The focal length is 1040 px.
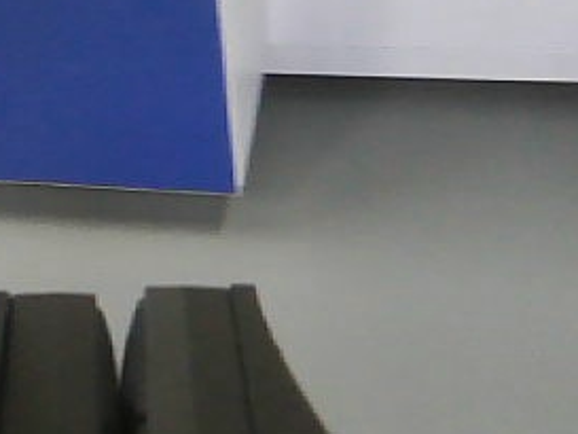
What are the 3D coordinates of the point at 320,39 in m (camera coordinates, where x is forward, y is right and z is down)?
(1.574, 0.049, -0.265)

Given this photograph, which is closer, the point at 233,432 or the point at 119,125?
the point at 233,432

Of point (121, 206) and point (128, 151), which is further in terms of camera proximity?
point (121, 206)

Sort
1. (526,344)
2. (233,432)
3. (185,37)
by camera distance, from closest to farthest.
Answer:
(233,432) → (185,37) → (526,344)

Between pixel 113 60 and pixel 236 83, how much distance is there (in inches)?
6.18

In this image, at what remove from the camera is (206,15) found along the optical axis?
1154 millimetres

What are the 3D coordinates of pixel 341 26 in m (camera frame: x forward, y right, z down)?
(1.555, 0.079, -0.280)

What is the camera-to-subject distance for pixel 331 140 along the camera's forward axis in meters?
1.53

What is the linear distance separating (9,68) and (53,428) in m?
1.19

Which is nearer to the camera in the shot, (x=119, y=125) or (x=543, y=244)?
(x=119, y=125)

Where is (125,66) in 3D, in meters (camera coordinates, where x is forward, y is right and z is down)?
(1.213, -0.189, -0.175)

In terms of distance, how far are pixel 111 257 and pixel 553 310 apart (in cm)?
53.4

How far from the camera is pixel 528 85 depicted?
1.61 metres

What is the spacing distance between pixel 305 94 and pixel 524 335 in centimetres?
52.2

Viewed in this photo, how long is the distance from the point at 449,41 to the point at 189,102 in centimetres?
48.5

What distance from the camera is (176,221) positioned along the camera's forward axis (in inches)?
55.54

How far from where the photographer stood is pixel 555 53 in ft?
5.11

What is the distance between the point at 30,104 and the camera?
1267 millimetres

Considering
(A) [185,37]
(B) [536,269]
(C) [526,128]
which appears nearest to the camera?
(A) [185,37]

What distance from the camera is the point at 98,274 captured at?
1343 mm

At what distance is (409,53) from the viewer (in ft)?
5.18

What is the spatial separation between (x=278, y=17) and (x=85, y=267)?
1.587 feet

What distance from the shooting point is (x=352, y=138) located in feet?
5.01
